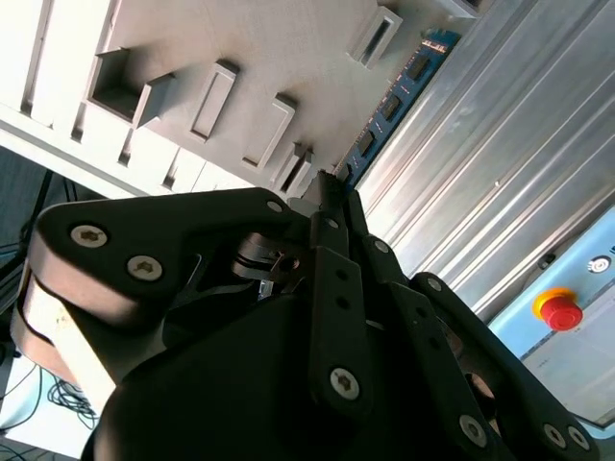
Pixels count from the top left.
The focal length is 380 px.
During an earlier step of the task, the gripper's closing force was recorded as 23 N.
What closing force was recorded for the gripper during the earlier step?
The recorded closing force was 23 N.
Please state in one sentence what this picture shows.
A black robotic gripper is positioned over a silver metal work surface with raised fixtures, next to a narrow blue circuit board, with a red push button on a light blue panel at the right.
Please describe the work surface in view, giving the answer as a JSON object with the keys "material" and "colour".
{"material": "metal", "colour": "silver"}
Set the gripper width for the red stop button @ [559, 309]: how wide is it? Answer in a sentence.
The real width of the red stop button @ [559, 309] is roughly 3.4cm.
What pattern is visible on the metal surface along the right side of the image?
Parallel lengthwise grooves
